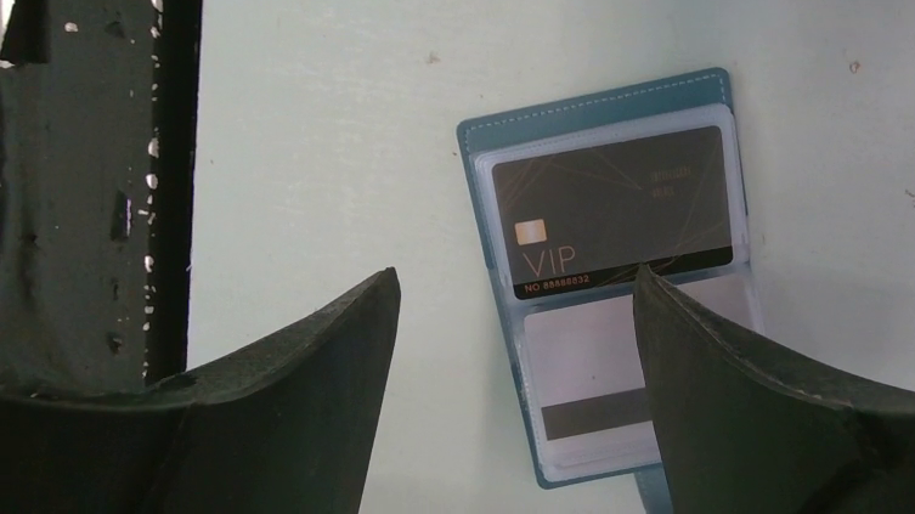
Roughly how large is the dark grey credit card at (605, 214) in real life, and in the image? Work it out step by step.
Physical size ≈ 8.5 cm
Edges: (503, 232), (727, 193)
Size in the image = √((727 − 503)² + (232 − 193)²) = 227 px
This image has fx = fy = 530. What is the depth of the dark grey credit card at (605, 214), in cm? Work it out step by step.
Depth = focal length × physical size ÷ size in the image = 530 × 8.5 ÷ 227 = 19.8 cm
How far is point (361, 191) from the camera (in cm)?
20.6
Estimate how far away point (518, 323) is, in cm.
20.4
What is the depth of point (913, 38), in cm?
19.8
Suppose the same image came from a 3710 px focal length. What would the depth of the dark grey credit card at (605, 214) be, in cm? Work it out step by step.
Depth = focal length × physical size ÷ size in the image = 3710 × 8.5 ÷ 227 = 138.9 cm
